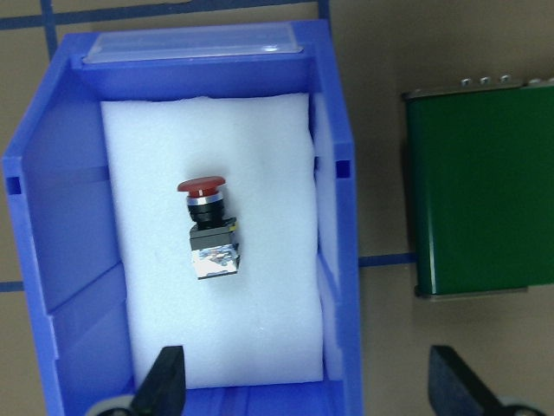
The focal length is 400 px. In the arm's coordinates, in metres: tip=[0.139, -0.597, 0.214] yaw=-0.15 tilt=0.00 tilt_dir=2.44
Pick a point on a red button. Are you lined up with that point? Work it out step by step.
Red button: pixel (201, 186)
Where the gripper would land: (296, 252)
Offset right in the picture ≈ -0.071 m
Offset up in the picture ≈ 0.060 m
Picture right, in the arm's axes = (cos(yaw), sin(yaw)) = (cos(-0.15), sin(-0.15)) = (0.989, -0.149)
Picture up, in the arm's axes = (-sin(yaw), cos(yaw)) = (0.149, 0.989)
Move = offset right × picture right + offset up × picture up = -0.071 × (0.989, -0.149) + 0.060 × (0.149, 0.989) = (-0.061, 0.070) m
Goal = tip + move = (0.139, -0.597) + (-0.061, 0.070) = (0.078, -0.527) m
Distance to move = √((-0.061)² + 0.070²) = 0.093 m
Lined up (within 0.02 m)? 0.093 ≥ 0.02, so no
